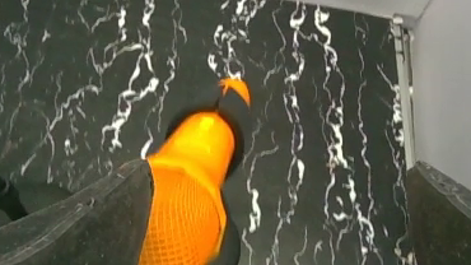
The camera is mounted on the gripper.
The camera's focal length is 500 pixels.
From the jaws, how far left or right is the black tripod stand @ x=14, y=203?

Left by 9.9 inches

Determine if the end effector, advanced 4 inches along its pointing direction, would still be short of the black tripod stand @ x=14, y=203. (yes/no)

Yes

